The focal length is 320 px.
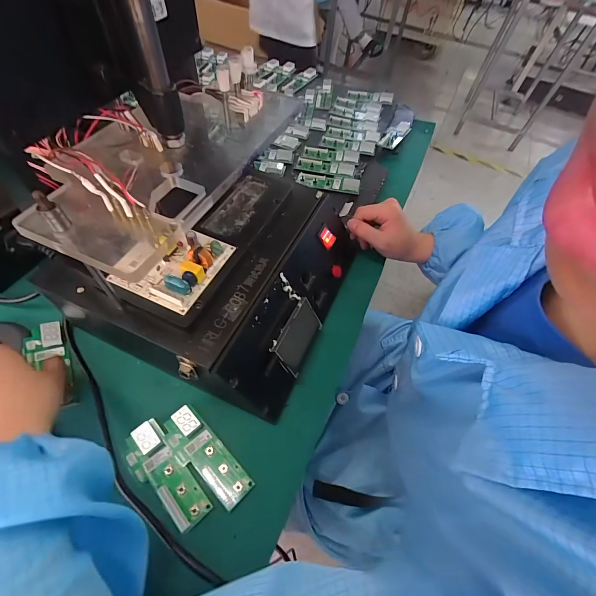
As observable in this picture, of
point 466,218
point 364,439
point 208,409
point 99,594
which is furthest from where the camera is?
point 364,439

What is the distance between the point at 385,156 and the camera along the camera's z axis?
566mm

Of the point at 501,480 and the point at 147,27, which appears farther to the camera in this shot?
the point at 147,27

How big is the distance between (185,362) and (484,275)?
0.810 feet

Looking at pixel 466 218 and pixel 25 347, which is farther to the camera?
pixel 466 218

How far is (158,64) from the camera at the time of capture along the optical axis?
0.702 ft

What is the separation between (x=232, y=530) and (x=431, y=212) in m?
1.860

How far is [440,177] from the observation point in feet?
6.021

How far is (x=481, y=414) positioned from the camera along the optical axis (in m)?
0.175

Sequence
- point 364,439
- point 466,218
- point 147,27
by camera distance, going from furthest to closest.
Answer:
point 364,439, point 466,218, point 147,27

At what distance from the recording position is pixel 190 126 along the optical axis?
0.283 m

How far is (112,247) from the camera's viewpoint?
218mm

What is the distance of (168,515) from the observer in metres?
0.270

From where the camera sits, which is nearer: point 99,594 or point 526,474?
point 526,474

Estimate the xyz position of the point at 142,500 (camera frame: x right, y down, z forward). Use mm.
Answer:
(-134, 175, 272)

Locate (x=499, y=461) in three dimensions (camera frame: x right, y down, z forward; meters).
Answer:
(0.097, 0.079, 0.152)

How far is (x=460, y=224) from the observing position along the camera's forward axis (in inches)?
16.63

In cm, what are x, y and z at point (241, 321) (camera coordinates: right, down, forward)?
(-5.2, 2.2, 28.9)

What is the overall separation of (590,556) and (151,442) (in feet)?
0.990

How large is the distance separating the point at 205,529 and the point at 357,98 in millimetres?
758

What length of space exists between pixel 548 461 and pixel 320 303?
0.887 feet

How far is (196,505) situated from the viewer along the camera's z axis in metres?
0.273

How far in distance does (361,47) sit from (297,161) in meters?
2.434
